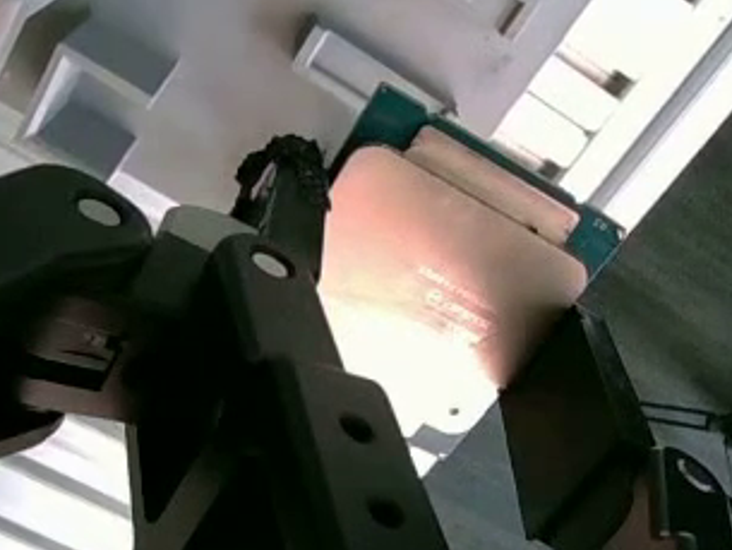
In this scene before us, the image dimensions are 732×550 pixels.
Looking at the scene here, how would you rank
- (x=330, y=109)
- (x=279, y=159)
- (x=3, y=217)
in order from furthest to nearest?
(x=330, y=109) → (x=279, y=159) → (x=3, y=217)

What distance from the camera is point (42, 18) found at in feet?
1.091

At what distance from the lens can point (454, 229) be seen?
0.530 feet

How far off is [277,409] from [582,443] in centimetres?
6.4

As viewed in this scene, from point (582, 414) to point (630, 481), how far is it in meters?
0.018

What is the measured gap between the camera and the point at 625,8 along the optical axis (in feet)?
1.092

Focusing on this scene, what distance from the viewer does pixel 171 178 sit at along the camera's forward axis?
358mm

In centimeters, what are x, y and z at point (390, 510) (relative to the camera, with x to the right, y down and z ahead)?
(0.2, 2.1, 8.4)

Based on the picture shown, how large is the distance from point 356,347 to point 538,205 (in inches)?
1.55

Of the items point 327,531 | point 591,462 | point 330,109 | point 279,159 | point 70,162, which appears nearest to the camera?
point 327,531

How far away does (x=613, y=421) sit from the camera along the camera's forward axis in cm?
13.4

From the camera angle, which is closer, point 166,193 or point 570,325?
point 570,325

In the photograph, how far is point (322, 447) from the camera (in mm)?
85

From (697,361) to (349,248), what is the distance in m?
1.329

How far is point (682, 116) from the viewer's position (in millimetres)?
350

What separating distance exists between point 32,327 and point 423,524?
5.2 centimetres

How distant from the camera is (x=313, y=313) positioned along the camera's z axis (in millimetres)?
110

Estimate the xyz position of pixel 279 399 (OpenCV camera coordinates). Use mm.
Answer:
(-8, 12, 90)

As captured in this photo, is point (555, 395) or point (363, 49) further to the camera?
point (363, 49)

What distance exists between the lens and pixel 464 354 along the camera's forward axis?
168 millimetres

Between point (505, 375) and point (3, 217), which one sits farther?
point (505, 375)

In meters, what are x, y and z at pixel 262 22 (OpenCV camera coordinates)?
(-0.035, -0.086, 0.331)

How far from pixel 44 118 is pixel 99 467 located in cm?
17.9
